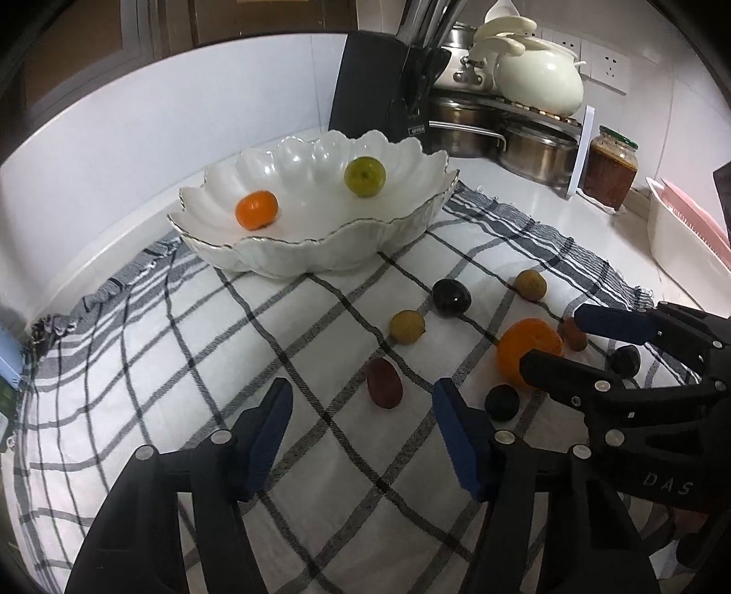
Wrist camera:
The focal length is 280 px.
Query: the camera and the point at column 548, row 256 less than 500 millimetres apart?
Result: Yep
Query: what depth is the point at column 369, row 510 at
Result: 11.8 centimetres, roughly.
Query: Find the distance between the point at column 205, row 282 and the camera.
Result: Roughly 24.2 centimetres.
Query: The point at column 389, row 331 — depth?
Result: It's about 19.4 centimetres away.
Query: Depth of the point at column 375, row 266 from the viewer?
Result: That's 24.0 centimetres.
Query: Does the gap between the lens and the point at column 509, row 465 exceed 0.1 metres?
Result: Nope
